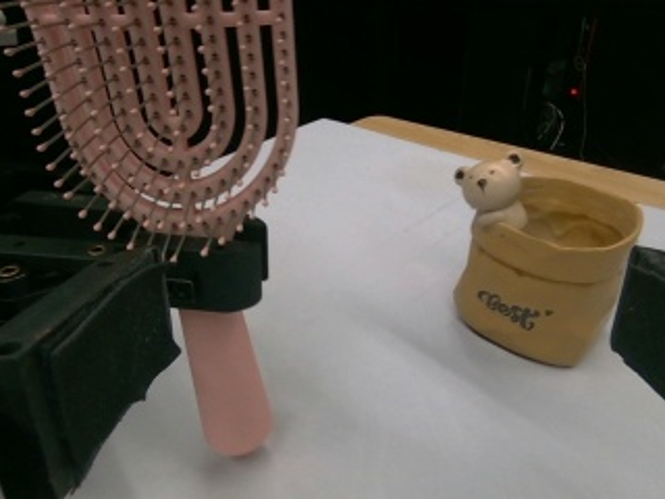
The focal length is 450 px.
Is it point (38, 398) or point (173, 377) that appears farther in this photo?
point (173, 377)

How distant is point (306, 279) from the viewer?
320 millimetres

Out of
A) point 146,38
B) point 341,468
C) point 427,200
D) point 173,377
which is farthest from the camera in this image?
point 427,200

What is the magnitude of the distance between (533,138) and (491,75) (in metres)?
0.526

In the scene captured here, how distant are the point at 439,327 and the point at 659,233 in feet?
0.642

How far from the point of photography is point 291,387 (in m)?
0.243

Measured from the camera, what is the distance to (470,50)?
1.386 meters

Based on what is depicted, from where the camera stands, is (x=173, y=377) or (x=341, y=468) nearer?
(x=341, y=468)

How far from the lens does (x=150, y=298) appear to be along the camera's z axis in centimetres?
8.2

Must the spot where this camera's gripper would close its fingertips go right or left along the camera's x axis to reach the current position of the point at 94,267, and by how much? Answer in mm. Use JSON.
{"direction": "left", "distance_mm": 55}

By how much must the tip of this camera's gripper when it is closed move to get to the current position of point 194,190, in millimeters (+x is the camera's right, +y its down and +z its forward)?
(-56, -25, 30)

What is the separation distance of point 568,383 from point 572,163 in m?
0.319

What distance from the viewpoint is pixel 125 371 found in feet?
0.244

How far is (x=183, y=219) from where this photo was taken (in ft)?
0.469

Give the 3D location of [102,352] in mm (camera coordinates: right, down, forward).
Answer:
(-34, 15, 69)

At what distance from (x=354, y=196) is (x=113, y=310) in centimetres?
35.7

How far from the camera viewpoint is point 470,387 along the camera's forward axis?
0.229 meters

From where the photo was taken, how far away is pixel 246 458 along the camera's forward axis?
0.693 ft

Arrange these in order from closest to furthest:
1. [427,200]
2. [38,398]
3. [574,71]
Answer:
[38,398]
[427,200]
[574,71]

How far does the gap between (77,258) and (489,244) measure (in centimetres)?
17.5

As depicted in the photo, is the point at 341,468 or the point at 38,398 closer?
the point at 38,398

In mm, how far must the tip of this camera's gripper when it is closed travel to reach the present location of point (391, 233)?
250

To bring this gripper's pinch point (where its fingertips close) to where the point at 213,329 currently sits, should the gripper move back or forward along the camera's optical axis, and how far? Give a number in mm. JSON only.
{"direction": "forward", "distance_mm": 51}

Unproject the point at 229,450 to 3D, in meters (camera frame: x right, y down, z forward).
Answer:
(-0.043, 0.083, 0.189)

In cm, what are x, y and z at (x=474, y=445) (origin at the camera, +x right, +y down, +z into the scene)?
(6.5, 8.9, 20.2)

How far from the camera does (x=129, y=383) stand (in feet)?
0.248

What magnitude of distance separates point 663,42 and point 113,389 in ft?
5.556
